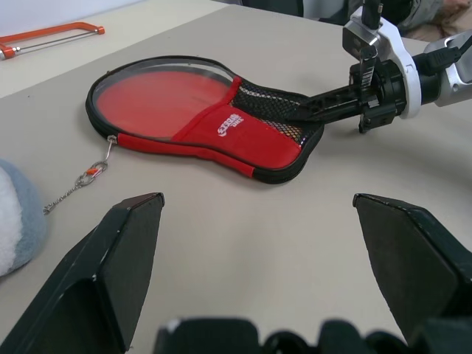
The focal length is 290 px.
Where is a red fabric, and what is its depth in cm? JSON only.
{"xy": [133, 143], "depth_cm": 30.0}
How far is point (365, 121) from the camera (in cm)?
30.3
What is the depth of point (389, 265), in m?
0.08
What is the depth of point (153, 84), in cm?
38.9
